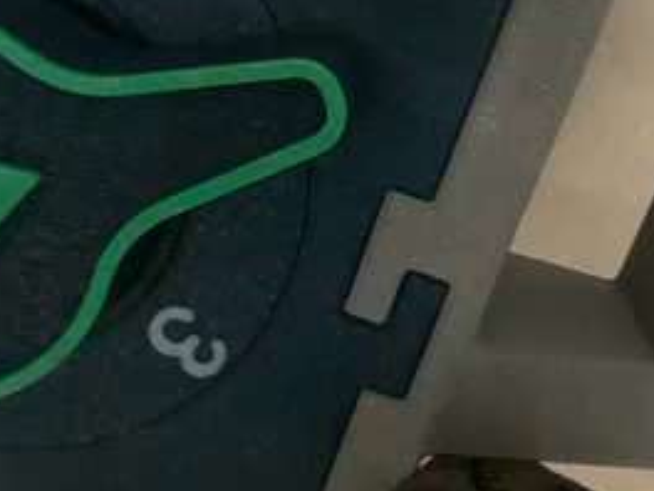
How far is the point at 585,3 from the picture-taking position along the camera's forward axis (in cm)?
10.4

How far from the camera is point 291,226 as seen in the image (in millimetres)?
116

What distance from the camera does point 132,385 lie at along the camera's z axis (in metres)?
0.12

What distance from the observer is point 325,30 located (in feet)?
0.35

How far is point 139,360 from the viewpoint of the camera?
0.404ft

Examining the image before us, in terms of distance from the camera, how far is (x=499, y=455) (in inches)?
5.07

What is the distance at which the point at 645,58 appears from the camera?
20.2 centimetres

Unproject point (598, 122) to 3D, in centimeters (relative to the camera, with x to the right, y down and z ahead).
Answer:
(5.4, -2.4, 20.7)

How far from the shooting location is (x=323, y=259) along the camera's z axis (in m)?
0.12

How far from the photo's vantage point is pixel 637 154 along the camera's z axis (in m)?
0.21
